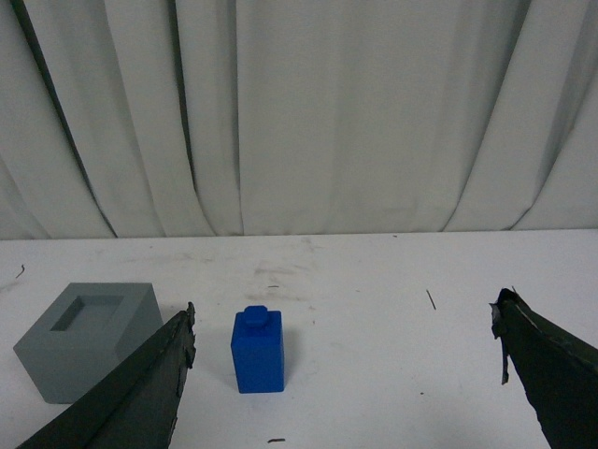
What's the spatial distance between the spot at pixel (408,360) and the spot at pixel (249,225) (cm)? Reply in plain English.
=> In the real scene, the spot at pixel (408,360) and the spot at pixel (249,225) are separated by 32.5 cm, point to point.
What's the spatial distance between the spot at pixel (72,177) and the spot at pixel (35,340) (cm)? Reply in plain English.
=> In the real scene, the spot at pixel (72,177) and the spot at pixel (35,340) are separated by 28.5 cm, point to point.
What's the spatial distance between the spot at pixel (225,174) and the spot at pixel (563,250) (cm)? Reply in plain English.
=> In the real scene, the spot at pixel (225,174) and the spot at pixel (563,250) are separated by 54.5 cm, point to point.
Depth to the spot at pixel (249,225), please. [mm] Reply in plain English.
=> The estimated depth of the spot at pixel (249,225) from the camera is 611 mm.
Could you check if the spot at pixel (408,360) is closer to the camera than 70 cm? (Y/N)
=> Y
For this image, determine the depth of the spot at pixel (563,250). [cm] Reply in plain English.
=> Measured from the camera, the spot at pixel (563,250) is 59.0 cm away.
